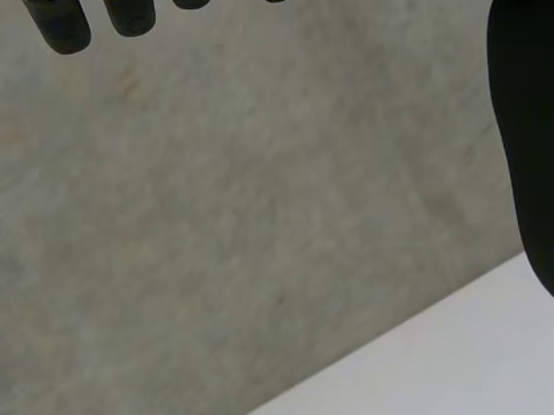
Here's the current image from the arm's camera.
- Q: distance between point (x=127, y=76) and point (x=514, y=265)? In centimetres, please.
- About 52.3cm apart.
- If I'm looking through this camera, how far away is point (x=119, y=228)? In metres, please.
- It's 0.600m away.
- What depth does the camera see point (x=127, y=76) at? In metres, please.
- 0.598m.
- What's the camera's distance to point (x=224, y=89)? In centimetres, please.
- 61.6cm, roughly.
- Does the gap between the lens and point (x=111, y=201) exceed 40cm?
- Yes
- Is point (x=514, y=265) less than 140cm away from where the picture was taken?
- Yes
